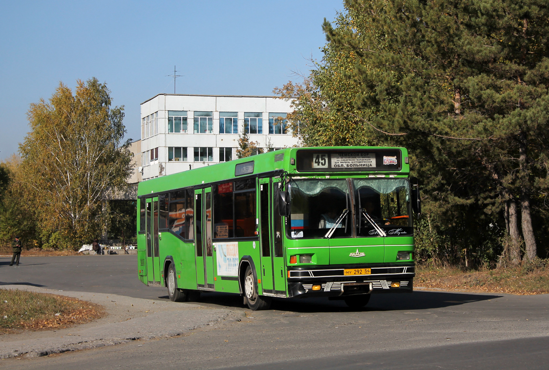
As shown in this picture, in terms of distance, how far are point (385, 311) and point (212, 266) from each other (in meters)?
4.39

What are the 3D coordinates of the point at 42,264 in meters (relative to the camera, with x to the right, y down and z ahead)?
(-14.24, 4.87, 41.59)

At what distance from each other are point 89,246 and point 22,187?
880 centimetres

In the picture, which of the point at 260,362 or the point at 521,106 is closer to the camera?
the point at 260,362

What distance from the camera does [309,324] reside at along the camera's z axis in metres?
11.7

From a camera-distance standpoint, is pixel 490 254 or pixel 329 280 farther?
pixel 490 254

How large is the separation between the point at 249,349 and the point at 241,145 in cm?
5705

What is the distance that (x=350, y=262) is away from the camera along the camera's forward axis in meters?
12.8

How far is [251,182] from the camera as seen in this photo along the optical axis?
14.1 m

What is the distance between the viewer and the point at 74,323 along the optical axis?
42.4 ft

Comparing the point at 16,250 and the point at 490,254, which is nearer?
the point at 490,254

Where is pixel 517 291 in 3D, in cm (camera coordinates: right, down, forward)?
(654, 286, 1825)

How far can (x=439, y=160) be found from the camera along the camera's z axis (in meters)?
20.4

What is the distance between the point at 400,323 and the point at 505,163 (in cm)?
1056

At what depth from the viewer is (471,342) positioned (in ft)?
29.9

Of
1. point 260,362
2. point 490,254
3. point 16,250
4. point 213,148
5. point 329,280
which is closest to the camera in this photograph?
point 260,362

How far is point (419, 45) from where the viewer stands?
68.7 feet

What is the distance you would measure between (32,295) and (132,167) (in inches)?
2357

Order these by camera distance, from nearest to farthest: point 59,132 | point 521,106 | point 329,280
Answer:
point 329,280 < point 521,106 < point 59,132

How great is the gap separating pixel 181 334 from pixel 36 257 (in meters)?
44.5

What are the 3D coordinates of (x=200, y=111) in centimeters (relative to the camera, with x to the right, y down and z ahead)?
(-786, -778, 7200)

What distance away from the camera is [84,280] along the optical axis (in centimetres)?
2817

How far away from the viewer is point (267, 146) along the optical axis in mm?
68875
